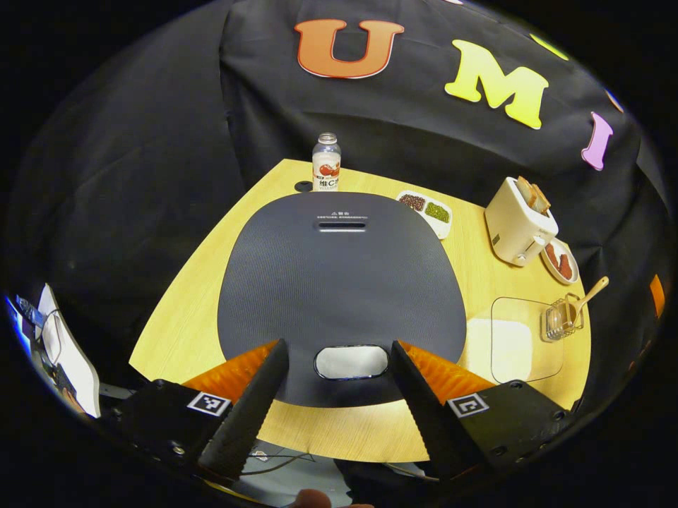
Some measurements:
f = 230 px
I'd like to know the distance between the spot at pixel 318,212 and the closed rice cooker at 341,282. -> That's roughly 9.0 centimetres.
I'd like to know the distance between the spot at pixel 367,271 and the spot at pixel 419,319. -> That's roughly 6.0 centimetres.
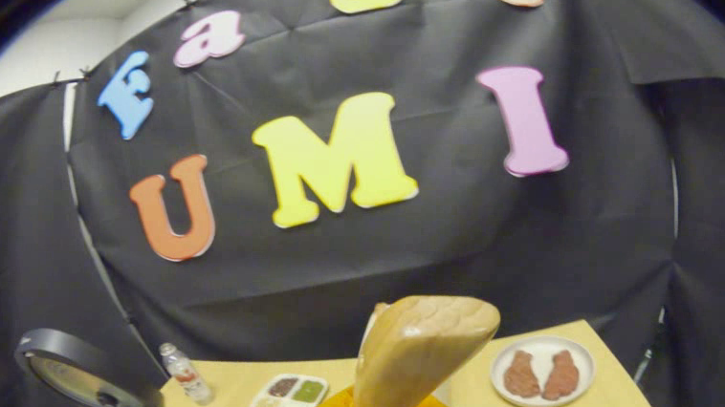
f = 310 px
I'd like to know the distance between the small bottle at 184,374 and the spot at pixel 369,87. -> That's roughly 87.6 centimetres.
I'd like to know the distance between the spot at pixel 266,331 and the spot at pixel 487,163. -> That's roughly 76.0 centimetres.
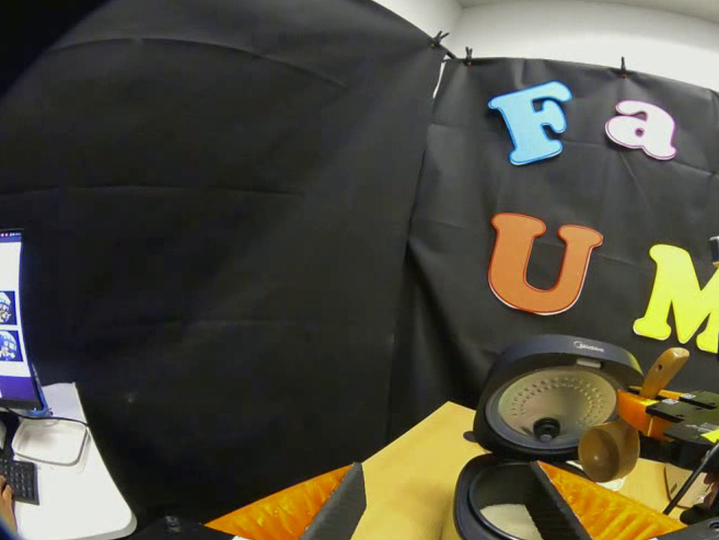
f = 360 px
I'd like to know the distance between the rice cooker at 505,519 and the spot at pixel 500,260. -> That's roughly 76.3 centimetres.
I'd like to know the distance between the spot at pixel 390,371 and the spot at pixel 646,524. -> That's roughly 104.6 centimetres.
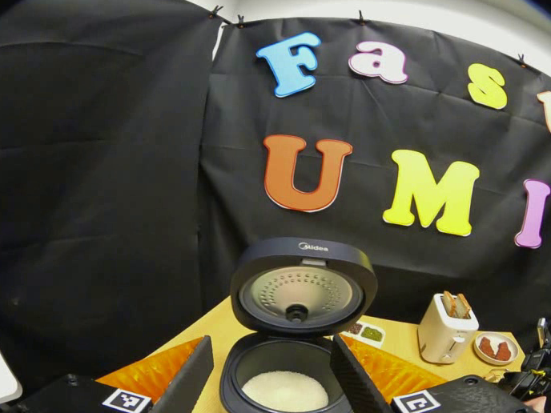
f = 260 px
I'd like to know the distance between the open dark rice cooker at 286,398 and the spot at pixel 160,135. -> That's roughly 92.2 centimetres.
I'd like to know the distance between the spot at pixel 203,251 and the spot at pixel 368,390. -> That's roughly 101.1 centimetres.
